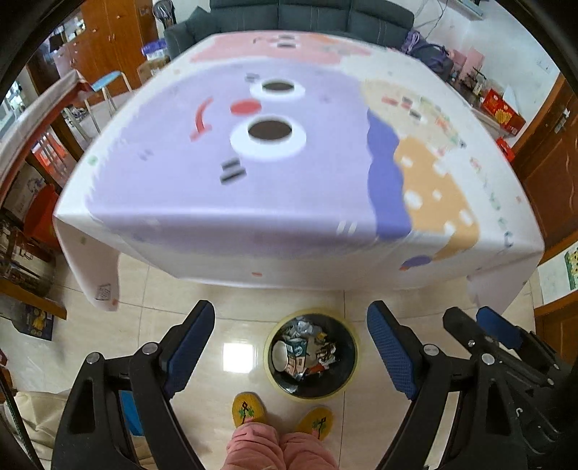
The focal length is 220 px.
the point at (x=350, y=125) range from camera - 19.5 centimeters
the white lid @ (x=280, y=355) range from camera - 57.1 centimeters
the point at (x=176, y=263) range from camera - 22.4 centimeters
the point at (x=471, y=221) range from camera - 15.5 centimeters
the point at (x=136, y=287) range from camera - 74.5 centimeters
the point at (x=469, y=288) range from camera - 31.3 centimeters
